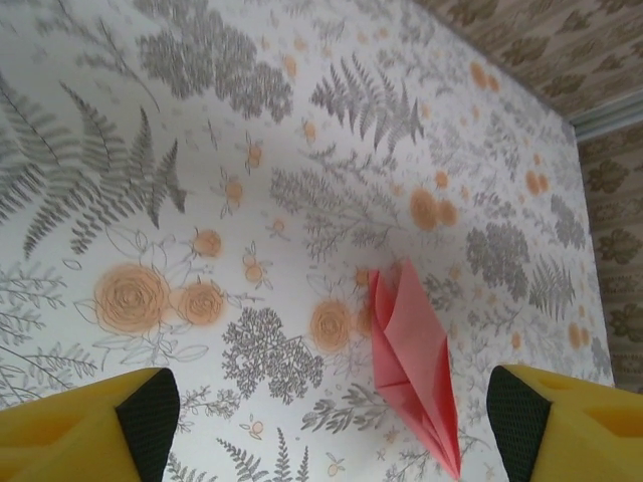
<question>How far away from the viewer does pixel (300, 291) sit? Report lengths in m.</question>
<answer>That's 0.299 m.</answer>
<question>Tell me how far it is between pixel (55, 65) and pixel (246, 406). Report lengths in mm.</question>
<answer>Straight line: 236 mm.</answer>
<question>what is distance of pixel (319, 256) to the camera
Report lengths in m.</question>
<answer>Looks like 0.316 m.</answer>
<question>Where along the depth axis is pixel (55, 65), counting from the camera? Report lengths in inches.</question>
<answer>It's roughly 8.8 in from the lens.</answer>
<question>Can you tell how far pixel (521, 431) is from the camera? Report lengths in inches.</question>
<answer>Approximately 3.1 in.</answer>
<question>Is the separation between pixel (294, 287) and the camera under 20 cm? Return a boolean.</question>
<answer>False</answer>
